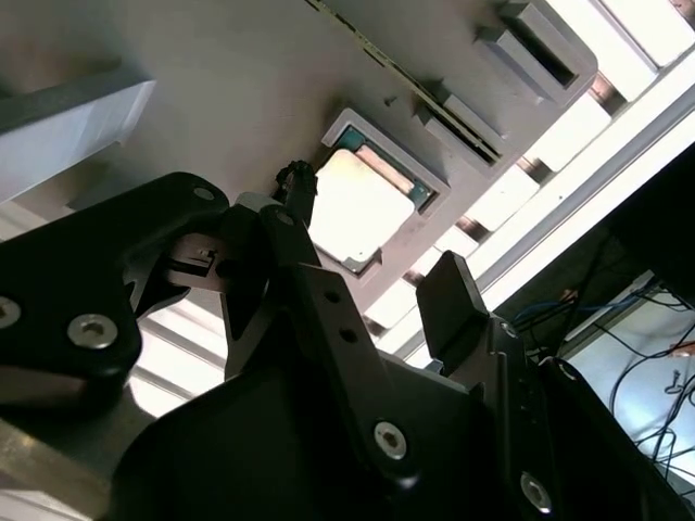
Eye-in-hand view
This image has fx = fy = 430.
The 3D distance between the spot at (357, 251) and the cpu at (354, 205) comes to 0.023 m.
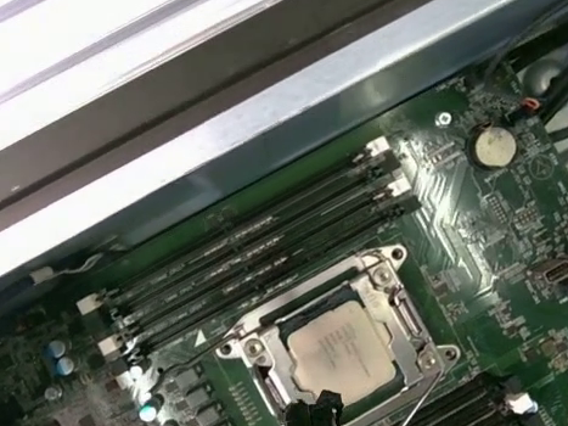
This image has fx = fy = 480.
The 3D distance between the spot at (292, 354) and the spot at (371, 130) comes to 0.115 m.
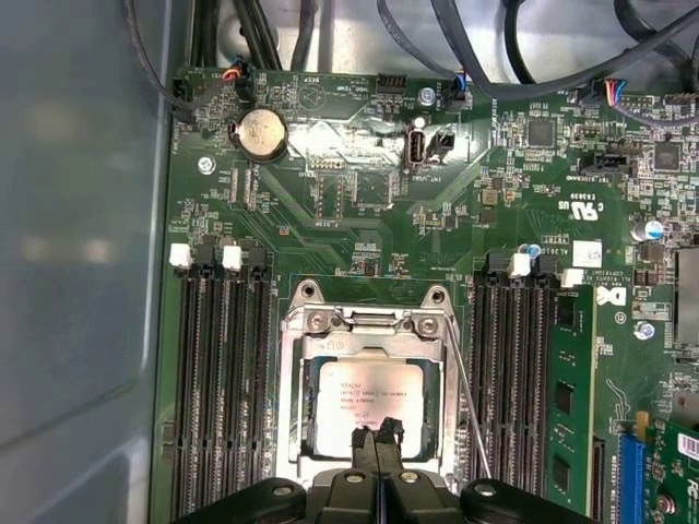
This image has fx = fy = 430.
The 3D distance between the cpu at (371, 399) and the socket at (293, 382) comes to 0.034 m.
